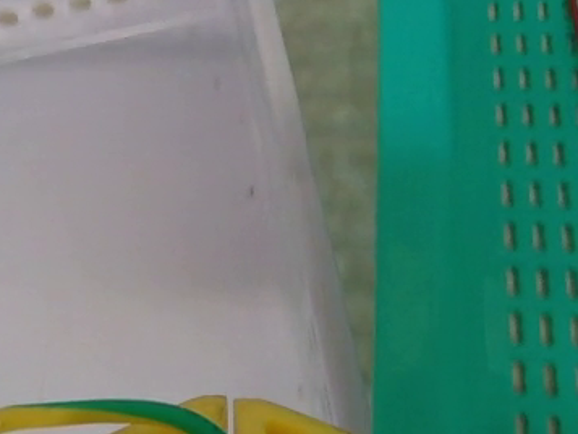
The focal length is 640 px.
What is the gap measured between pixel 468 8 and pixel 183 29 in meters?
0.110

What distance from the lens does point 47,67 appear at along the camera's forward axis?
0.252 meters

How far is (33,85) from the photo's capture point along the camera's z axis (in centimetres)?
24.9

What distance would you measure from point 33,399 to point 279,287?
0.090 metres

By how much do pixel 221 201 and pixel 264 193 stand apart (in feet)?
0.052

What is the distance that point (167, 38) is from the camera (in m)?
0.253

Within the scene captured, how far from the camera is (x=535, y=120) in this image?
0.228 m

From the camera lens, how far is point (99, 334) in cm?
21.3

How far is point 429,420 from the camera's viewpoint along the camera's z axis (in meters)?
0.115

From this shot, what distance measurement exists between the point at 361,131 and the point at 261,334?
0.082 m

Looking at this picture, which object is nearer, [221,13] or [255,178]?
[255,178]

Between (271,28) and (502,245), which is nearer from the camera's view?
(271,28)

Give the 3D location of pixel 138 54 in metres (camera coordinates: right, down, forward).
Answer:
(-0.061, -0.066, 0.251)

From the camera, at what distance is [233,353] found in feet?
0.686

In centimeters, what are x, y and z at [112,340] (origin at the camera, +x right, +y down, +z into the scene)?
(-6.0, 4.2, 21.2)

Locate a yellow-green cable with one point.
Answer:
(115, 407)

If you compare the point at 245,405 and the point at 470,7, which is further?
the point at 470,7

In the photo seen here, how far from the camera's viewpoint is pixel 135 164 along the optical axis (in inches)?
9.22
